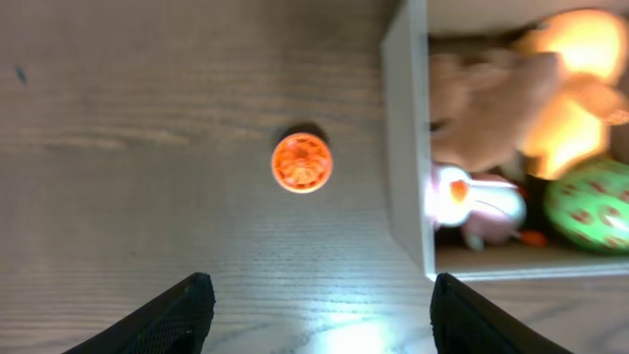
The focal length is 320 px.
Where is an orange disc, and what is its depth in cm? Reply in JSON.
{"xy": [302, 162], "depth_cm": 27.5}
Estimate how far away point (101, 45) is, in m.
0.295
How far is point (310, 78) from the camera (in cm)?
29.7
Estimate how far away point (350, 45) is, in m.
0.295
